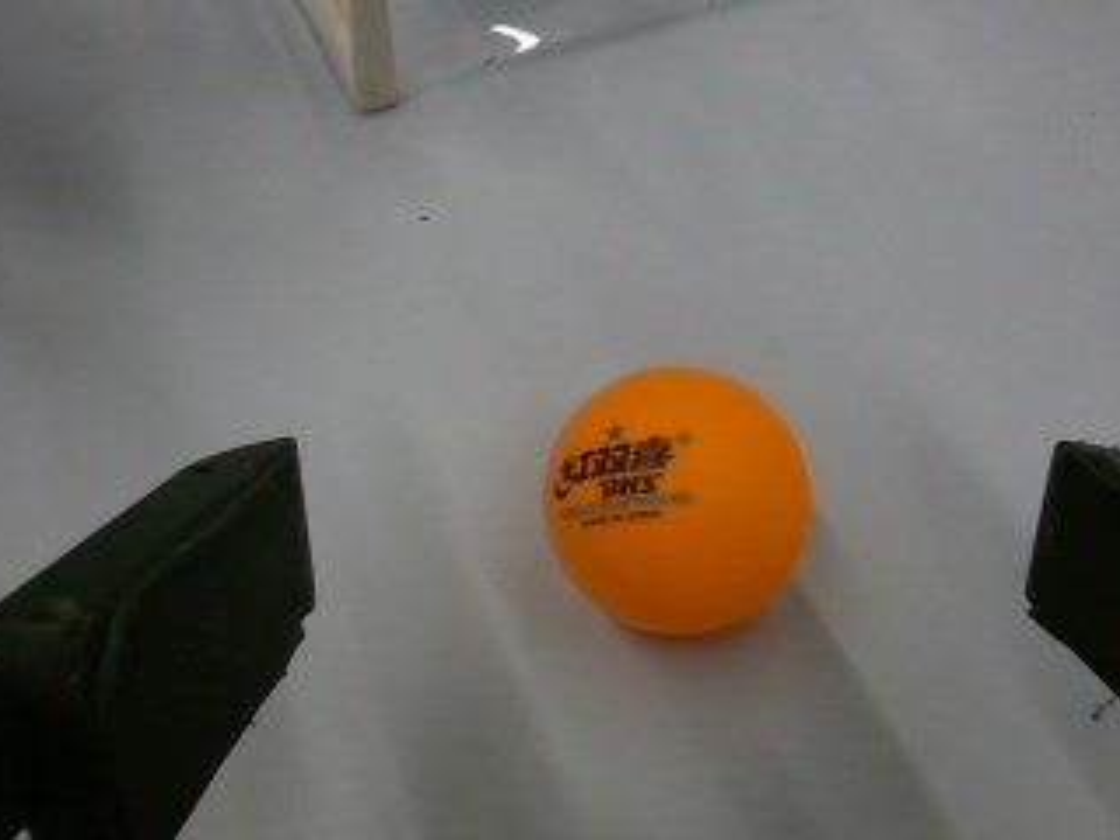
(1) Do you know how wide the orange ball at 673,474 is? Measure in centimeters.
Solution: 3.6 centimeters
